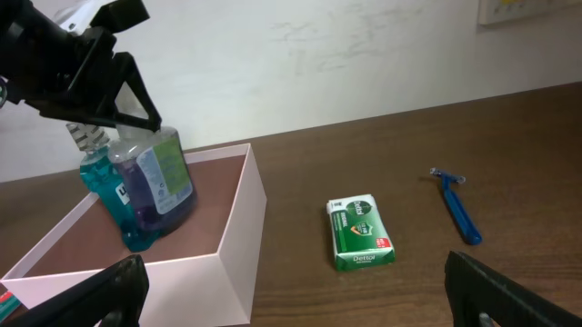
From the camera's perspective, should a hand pushing the green Dettol soap bar sideways away from the gripper start on its left or right side?
=> left
If this photo were turned upside down, would the green Dettol soap bar show up to the right or left of the bottle at (x=102, y=178)?
=> left
Would an arrow drawn from the gripper pointing toward the bottle at (x=102, y=178) aim to the left or right?
=> left
